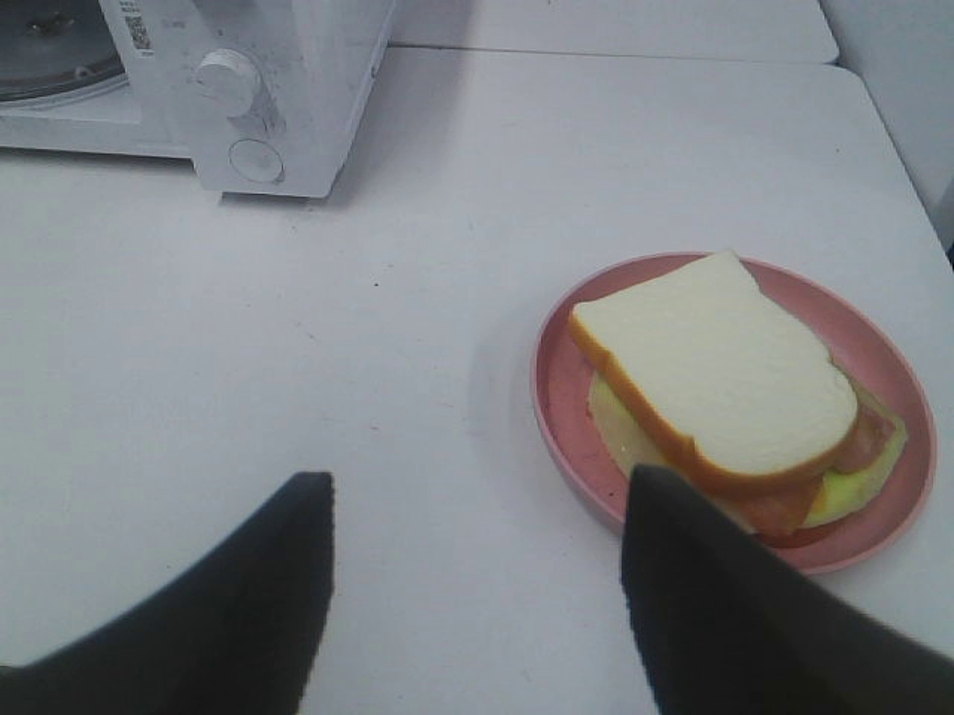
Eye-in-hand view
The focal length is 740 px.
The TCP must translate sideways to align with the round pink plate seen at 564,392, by 0.055 m to the right.
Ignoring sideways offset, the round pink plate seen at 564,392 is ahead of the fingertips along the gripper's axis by 0.274 m.
